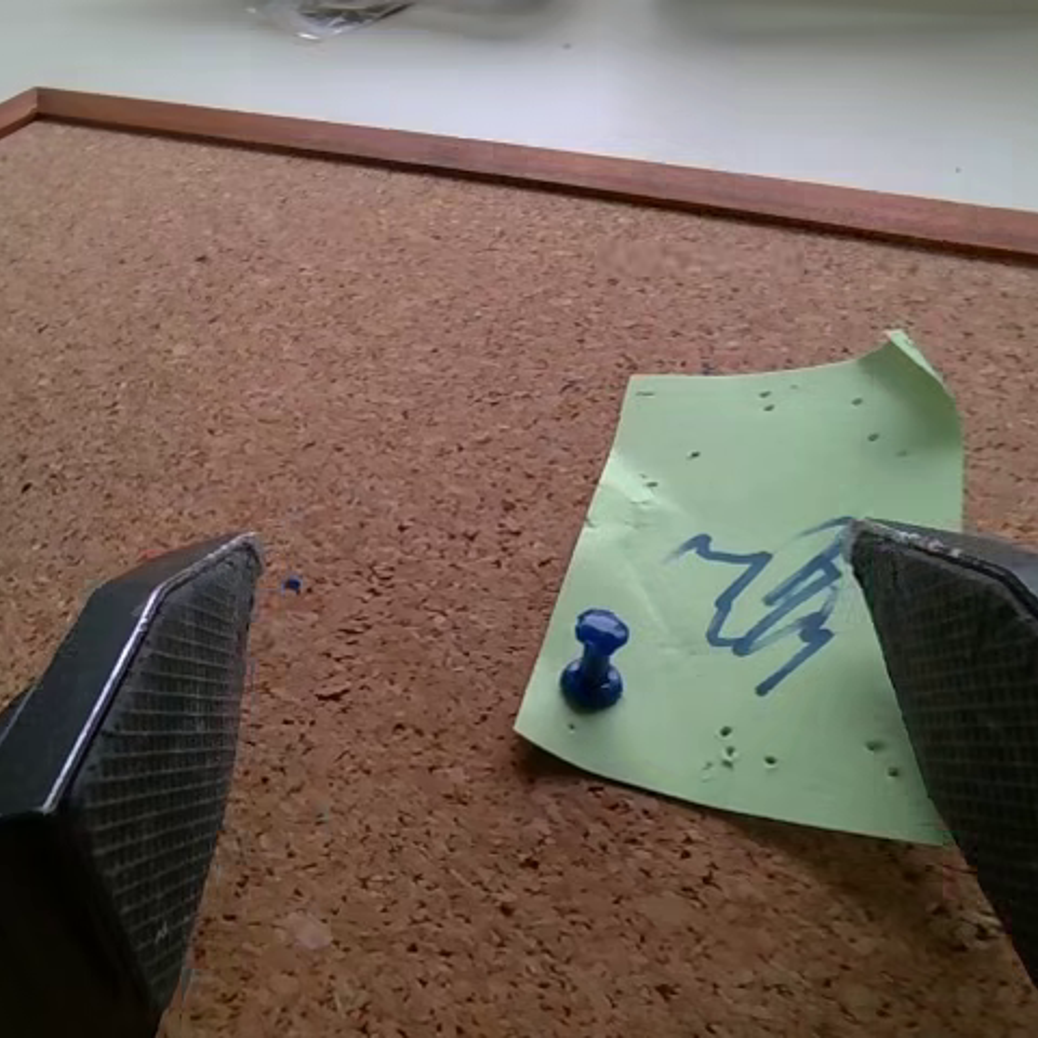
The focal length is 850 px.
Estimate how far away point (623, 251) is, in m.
0.190
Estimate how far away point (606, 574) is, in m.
0.125
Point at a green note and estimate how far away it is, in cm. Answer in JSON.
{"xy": [783, 626], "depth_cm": 11.5}
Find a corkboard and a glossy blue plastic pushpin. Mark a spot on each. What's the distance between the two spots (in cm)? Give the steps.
Corkboard: at (200, 323), depth ≈ 18.2 cm
Glossy blue plastic pushpin: at (591, 658), depth ≈ 10.7 cm
Offset across the image ≈ 9.3 cm
Depth offset = 18.2 - 10.7 = 7.5 cm
Distance = √(offset across the image² + depth offset²) = √(9.3² + 7.5²) = 11.9 cm
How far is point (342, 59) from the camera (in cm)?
32.4
